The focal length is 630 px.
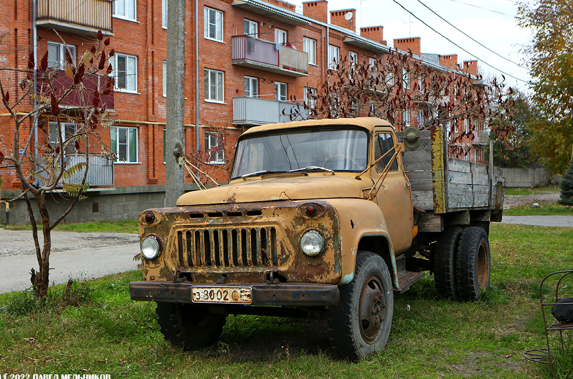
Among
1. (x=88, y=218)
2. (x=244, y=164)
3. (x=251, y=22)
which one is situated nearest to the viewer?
(x=244, y=164)

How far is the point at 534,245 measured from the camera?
46.8ft

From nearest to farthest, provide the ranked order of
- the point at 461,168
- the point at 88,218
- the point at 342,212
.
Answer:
1. the point at 342,212
2. the point at 461,168
3. the point at 88,218

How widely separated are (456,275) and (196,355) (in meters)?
3.71

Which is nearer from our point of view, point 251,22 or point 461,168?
point 461,168

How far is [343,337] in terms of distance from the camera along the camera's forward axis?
16.5 ft

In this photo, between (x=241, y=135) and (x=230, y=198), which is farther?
(x=241, y=135)

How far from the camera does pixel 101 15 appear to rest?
22945mm

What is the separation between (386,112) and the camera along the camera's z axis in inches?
553

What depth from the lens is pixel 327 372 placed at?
491cm

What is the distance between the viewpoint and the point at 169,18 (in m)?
8.59

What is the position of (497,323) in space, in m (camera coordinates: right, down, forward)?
(2.29, 1.45, 6.82)

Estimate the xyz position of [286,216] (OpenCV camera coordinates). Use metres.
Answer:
(0.00, 0.21, 4.95)

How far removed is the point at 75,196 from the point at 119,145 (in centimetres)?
1803

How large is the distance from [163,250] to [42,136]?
56.8ft

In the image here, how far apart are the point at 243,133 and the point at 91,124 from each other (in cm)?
176

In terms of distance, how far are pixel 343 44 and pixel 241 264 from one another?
35778 millimetres

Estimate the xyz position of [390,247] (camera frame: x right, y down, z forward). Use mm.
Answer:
(956, 532, 5796)

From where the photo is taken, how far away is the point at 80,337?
6.16 m

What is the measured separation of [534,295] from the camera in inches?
325

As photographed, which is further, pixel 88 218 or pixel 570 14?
pixel 570 14

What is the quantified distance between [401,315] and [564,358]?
2.43 m

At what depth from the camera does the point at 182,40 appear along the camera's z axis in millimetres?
8448
